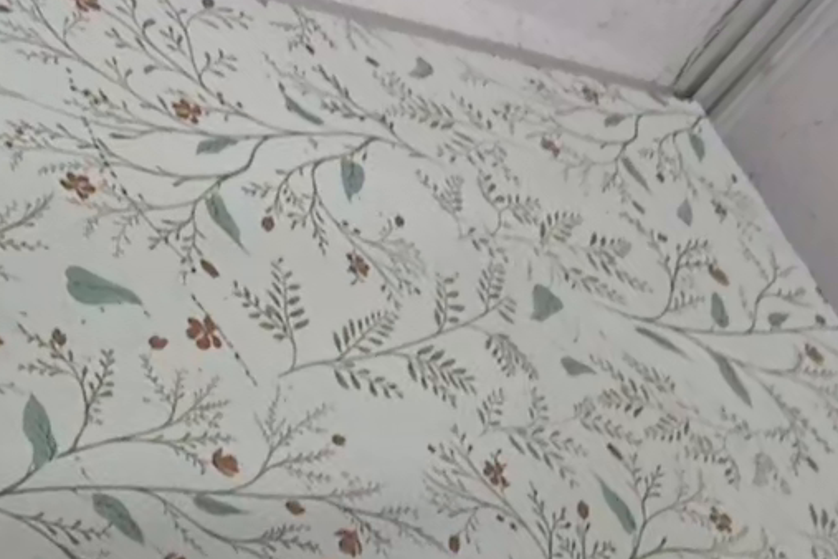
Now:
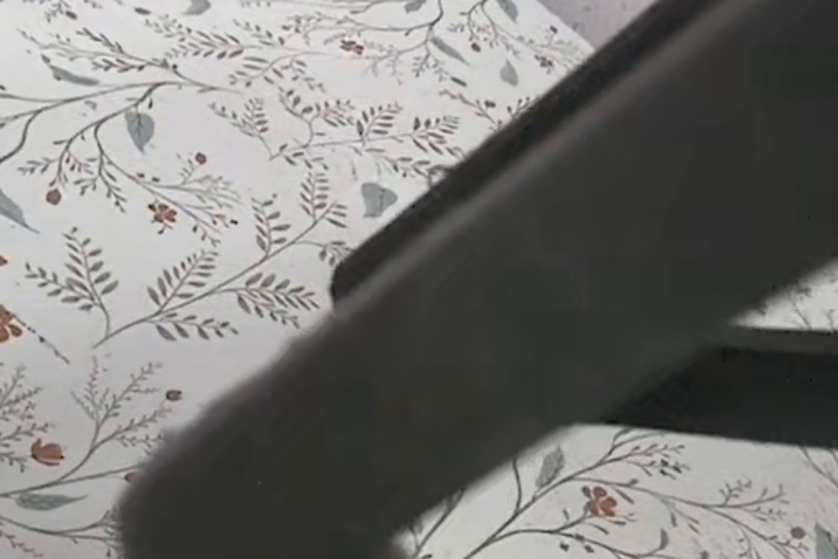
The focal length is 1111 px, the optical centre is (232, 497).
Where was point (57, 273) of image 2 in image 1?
[259, 297]
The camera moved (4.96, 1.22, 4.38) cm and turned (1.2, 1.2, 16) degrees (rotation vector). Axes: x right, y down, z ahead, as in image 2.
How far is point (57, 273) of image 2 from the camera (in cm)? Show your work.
In image 1: (259, 297)
Lens distortion: small, but non-square pixels can throw off triangulation
Estimated depth: about 44.1 cm
